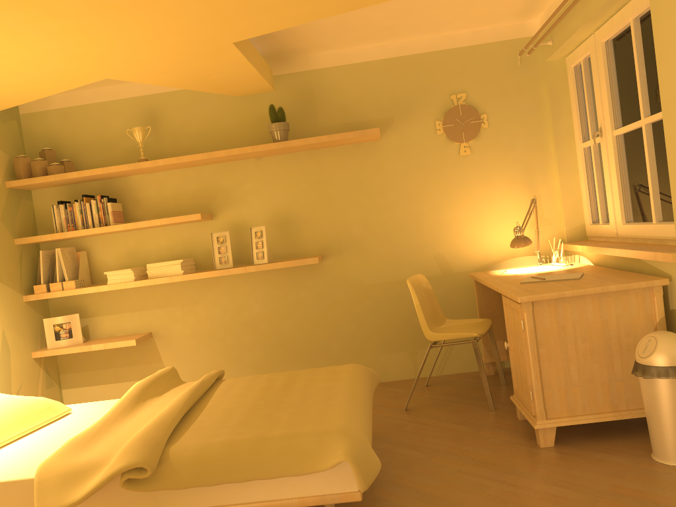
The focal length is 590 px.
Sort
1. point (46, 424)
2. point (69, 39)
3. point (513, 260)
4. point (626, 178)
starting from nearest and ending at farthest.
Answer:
point (69, 39) < point (46, 424) < point (626, 178) < point (513, 260)

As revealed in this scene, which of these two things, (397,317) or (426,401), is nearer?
(426,401)

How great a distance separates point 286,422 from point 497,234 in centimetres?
245

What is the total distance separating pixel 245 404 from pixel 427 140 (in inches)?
94.1

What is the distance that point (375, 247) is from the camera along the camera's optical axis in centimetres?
422

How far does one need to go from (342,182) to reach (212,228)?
101cm

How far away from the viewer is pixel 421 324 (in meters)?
3.52

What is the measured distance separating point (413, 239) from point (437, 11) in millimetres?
1516

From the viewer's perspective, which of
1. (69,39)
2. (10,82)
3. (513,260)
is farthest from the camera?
(513,260)

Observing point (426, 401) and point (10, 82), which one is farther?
point (426, 401)

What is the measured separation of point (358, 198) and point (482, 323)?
1.24 metres

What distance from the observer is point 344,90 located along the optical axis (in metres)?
4.18

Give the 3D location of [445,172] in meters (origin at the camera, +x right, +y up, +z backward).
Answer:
(0.77, 0.58, -4.16)

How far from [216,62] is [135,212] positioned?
5.01ft

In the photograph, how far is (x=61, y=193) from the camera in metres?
4.34

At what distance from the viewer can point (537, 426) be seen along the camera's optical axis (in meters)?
2.72

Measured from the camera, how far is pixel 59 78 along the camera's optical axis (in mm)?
3185

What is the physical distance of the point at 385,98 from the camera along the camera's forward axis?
4.16m

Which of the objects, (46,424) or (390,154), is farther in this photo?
(390,154)

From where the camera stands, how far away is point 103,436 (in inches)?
93.7

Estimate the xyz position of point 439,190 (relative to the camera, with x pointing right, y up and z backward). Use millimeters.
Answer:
(722, 449, -4172)

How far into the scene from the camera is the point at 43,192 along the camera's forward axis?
4.35m

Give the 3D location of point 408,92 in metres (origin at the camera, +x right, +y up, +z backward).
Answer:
(0.50, 1.14, -4.15)
